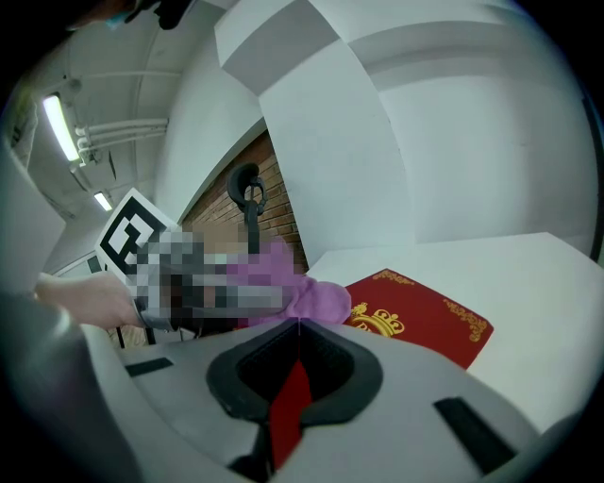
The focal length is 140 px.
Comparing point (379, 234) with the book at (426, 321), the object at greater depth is point (379, 234).
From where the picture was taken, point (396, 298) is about 146 mm away.
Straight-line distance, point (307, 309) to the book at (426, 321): 125 mm.
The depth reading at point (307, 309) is 151 mm.
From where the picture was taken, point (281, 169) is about 512 mm away.
